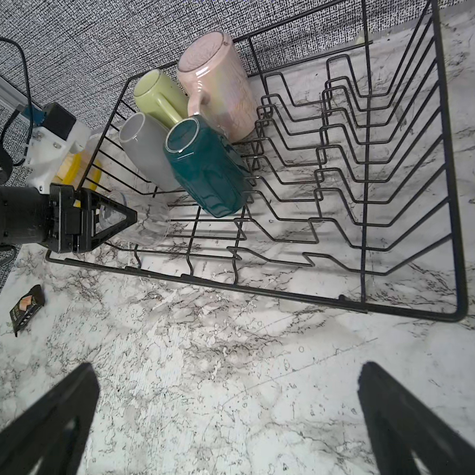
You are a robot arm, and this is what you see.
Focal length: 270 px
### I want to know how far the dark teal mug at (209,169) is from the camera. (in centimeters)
About 29.0 cm

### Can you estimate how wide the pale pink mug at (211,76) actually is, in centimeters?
About 8.4 cm

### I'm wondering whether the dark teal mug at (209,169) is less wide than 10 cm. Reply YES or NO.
YES

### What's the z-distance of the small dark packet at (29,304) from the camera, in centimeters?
About 53.1 cm

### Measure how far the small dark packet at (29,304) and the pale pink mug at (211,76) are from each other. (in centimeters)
About 53.1 cm

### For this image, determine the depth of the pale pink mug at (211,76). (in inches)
About 12.8 in

